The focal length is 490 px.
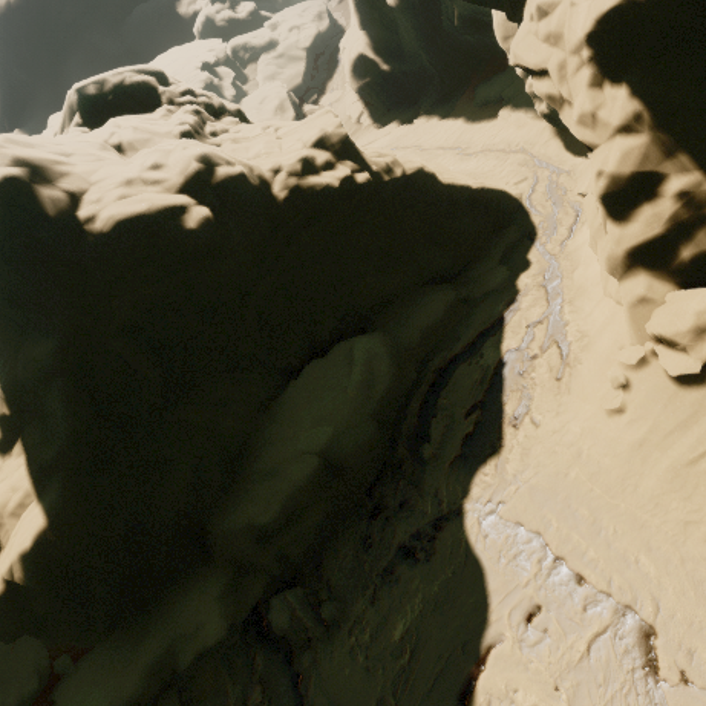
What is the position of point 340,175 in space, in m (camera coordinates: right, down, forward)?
(-0.37, -5.09, 13.61)

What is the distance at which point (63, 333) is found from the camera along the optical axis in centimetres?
1074

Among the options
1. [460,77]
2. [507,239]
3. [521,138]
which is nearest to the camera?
[507,239]

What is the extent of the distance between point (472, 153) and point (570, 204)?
9.30 metres

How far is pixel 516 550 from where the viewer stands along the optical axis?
10288mm

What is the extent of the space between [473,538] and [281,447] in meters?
5.17

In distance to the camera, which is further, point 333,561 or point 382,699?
point 333,561

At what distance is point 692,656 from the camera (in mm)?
7940

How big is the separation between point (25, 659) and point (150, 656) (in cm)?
439

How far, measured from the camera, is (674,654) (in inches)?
317

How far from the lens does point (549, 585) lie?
31.4ft

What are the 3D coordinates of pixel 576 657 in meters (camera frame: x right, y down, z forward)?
(3.65, 4.97, 8.65)

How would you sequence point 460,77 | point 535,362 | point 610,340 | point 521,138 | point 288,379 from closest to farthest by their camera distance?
point 610,340 < point 535,362 < point 288,379 < point 521,138 < point 460,77

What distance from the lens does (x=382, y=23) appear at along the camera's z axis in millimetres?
34819

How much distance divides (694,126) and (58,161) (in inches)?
529

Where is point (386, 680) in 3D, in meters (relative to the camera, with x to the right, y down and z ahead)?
(0.61, 6.24, 9.94)

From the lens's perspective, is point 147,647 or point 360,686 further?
point 147,647

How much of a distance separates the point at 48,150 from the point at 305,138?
6.90 m

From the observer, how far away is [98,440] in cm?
1166

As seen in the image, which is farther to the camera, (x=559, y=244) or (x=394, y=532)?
(x=559, y=244)

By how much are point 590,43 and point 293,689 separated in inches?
590

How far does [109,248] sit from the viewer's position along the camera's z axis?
10156 mm

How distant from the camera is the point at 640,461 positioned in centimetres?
976
